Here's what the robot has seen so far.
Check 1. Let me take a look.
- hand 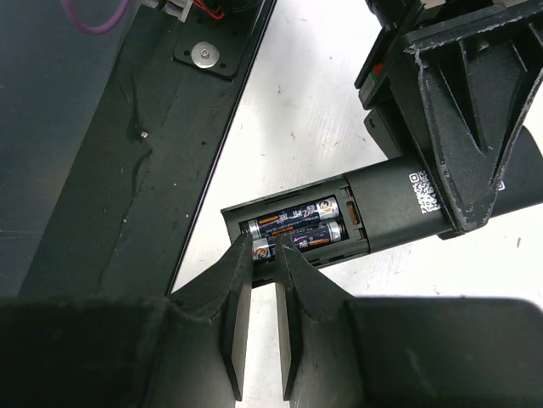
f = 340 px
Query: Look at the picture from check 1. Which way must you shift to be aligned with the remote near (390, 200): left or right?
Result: Right
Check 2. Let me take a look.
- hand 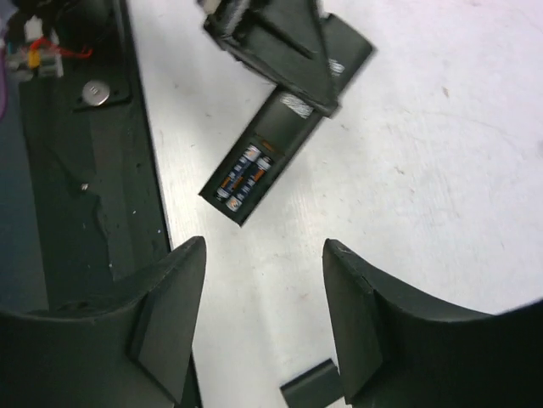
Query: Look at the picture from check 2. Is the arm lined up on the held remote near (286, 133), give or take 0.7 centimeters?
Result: No
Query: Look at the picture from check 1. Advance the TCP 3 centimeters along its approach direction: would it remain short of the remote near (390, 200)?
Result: No
